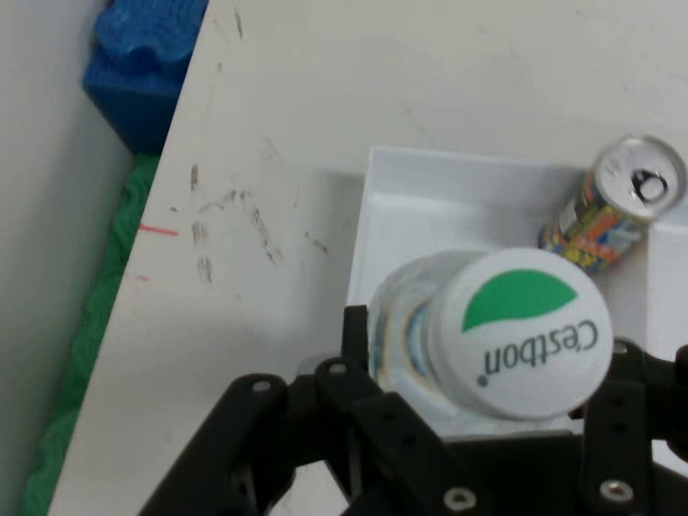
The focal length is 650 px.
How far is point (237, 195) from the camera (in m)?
0.546
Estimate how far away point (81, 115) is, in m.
0.694
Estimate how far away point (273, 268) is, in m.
0.524
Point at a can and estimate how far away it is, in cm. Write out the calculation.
Pixel: (618, 211)
Endpoints: (584, 179), (647, 228)
Span in pixels = √((647 − 584)² + (228 − 179)²) = 80 px
Physical span ≈ 4.8 cm
Distance from the camera = focal length × physical span / span in pixels = 650 × 4.8 / 80 = 39.0 cm
